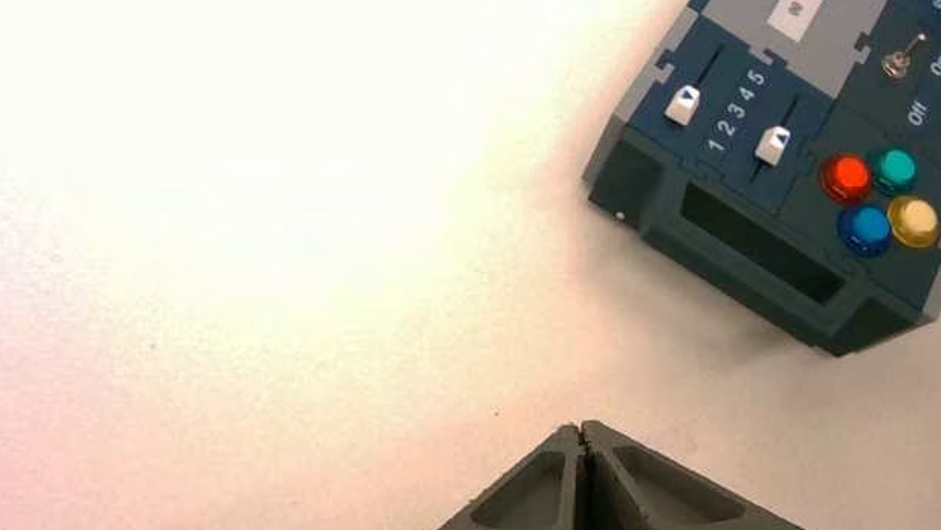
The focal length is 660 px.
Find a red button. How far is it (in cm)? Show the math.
Position in the image: (847, 176)
Endpoints: (821, 178), (869, 178)
Apparent span = 869 - 821 = 48 px
Physical span ≈ 2.8 cm
Depth = focal length * physical span / apparent span = 660 * 2.8 / 48 = 38.5 cm
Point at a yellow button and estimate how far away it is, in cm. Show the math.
Position in the image: (914, 222)
Endpoints: (913, 196), (913, 246)
Apparent span = 246 - 196 = 50 px
Physical span ≈ 3.0 cm
Depth = focal length * physical span / apparent span = 660 * 3.0 / 50 = 39.6 cm
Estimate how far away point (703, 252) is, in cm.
35.8
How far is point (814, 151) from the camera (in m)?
0.390
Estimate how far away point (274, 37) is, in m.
0.445
